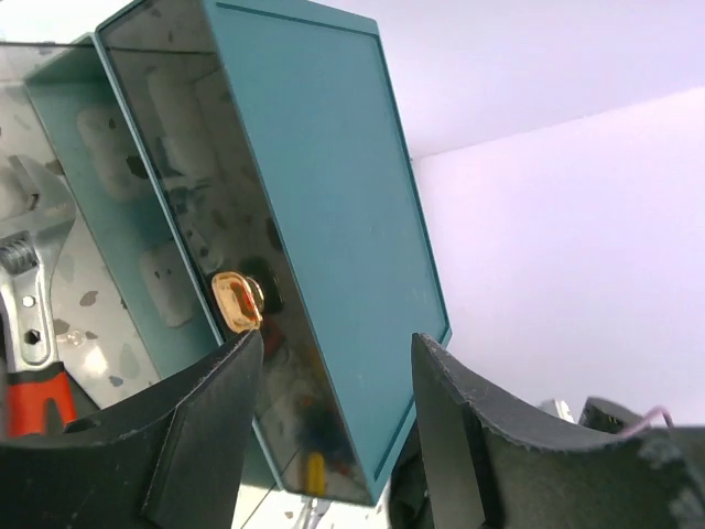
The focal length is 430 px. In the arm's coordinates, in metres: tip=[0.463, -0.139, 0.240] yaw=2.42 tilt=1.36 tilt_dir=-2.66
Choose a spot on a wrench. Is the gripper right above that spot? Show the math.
Wrench: at (33, 237)
Where the gripper would land: (37, 365)
Offset right in the image: about -0.013 m
Offset up in the image: about 0.079 m
Image right, in the arm's axes = (cos(yaw), sin(yaw)) = (cos(2.42), sin(2.42)) = (-0.751, 0.661)
Image up, in the arm's axes = (-sin(yaw), cos(yaw)) = (-0.661, -0.751)
Move = offset right * image right + offset up * image up = -0.013 * (-0.751, 0.661) + 0.079 * (-0.661, -0.751) = (-0.042, -0.068) m
Target = tip + move = (0.463, -0.139) + (-0.042, -0.068) = (0.421, -0.207) m
Length of the move = sqrt((-0.042)^2 + (-0.068)^2) = 0.080 m
Lined up (within 0.02 m)? 0.080 >= 0.02, so no
